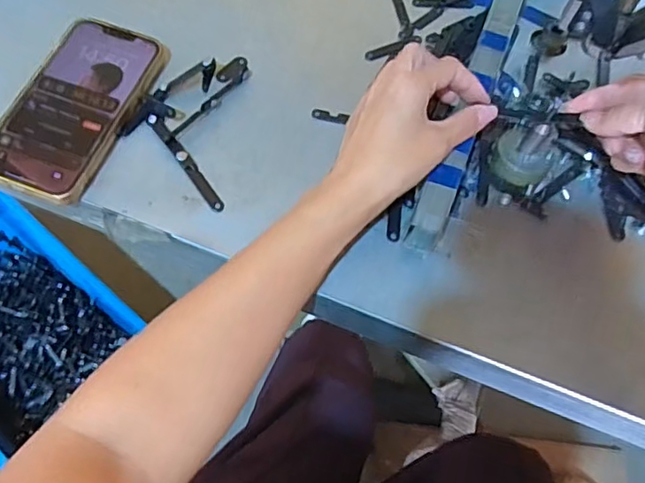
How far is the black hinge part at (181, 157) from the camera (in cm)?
40.1
